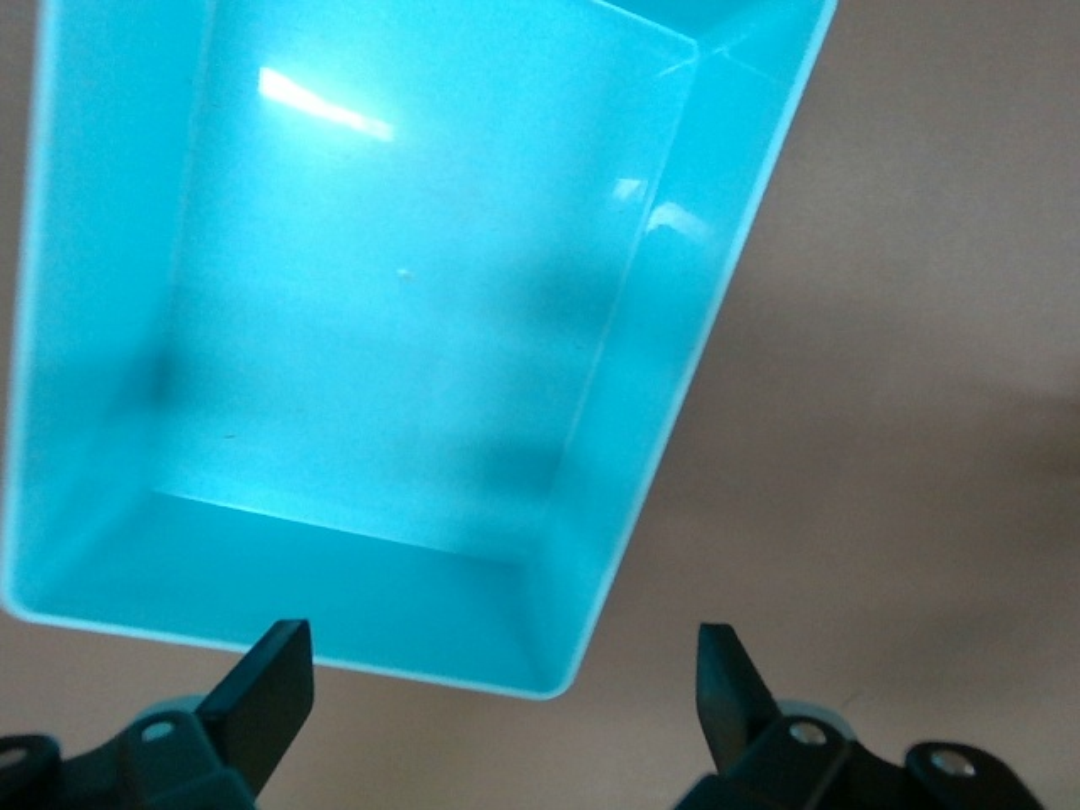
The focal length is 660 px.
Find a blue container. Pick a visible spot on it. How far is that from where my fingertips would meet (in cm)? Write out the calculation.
Where the fingertips would meet: pixel (504, 659), depth ≈ 16.4 cm
Blue container: pixel (377, 265), depth ≈ 32.8 cm
Forward = object depth − fingertip depth = 32.8 − 16.4 = 16.4 cm
Right of the fingertips ≈ -7.4 cm
Down from the fingertips ≈ -13.6 cm
Distance = √(forward² + right² + down²) = √(16.4² + (-7.4)² + (-13.6)²) = 22.6 cm
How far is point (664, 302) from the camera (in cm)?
30.1
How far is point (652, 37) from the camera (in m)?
0.31
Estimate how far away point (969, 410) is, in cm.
41.2
